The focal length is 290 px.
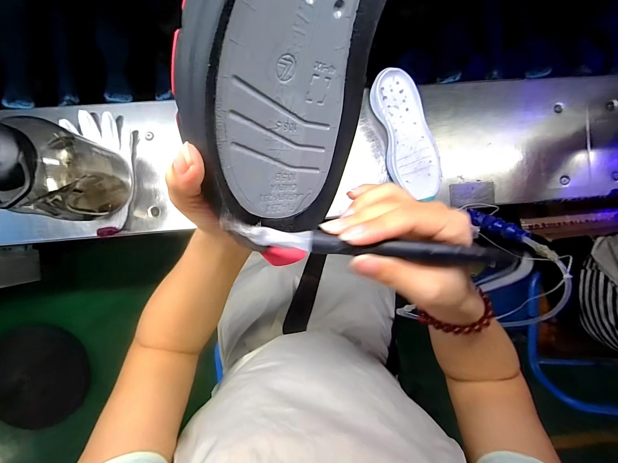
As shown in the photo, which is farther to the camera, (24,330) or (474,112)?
(24,330)

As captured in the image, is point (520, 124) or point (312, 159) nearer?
point (312, 159)

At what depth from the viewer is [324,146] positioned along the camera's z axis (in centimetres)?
20.9

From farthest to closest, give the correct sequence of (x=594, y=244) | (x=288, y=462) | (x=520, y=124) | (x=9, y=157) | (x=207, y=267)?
(x=594, y=244) → (x=520, y=124) → (x=9, y=157) → (x=207, y=267) → (x=288, y=462)

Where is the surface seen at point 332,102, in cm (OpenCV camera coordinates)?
(1.6, -8.7, 19.4)

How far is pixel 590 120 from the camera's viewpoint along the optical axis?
0.542 meters

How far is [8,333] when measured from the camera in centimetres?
109.2

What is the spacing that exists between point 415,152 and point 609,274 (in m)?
0.459

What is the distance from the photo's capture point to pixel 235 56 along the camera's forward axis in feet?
0.456

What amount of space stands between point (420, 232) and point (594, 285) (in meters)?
0.681

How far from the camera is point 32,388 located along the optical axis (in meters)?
1.118

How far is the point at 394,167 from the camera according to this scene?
0.520 meters

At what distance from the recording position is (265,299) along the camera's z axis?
0.482 meters

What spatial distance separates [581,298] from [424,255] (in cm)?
69.0

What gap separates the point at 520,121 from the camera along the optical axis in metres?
0.538

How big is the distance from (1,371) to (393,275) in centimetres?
157.2

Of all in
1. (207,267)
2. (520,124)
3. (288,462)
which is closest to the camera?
(288,462)

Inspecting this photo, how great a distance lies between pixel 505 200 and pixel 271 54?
0.560m

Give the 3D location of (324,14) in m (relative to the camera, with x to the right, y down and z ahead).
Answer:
(0.008, -0.116, 0.155)

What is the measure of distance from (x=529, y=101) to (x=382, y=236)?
584mm

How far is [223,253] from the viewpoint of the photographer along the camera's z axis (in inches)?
9.30

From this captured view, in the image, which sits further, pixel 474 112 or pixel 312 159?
pixel 474 112

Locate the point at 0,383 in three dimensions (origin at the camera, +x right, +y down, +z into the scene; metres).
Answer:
(-1.137, 0.561, 1.063)
